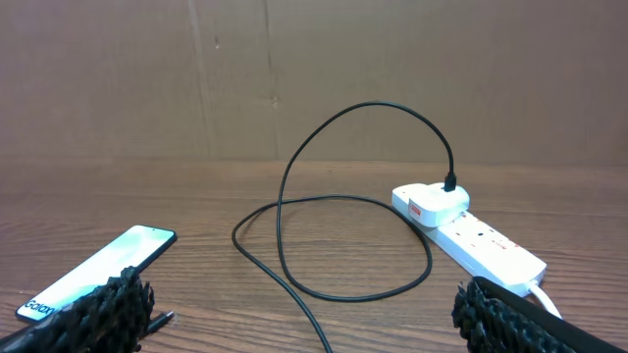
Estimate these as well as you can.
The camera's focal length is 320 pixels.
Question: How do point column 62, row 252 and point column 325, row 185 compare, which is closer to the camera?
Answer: point column 62, row 252

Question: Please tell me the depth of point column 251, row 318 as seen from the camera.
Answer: 30.5 centimeters

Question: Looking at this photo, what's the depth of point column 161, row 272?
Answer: 36.9 centimeters

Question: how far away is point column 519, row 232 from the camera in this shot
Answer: 40.1 centimeters

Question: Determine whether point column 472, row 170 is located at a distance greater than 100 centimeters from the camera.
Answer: nope

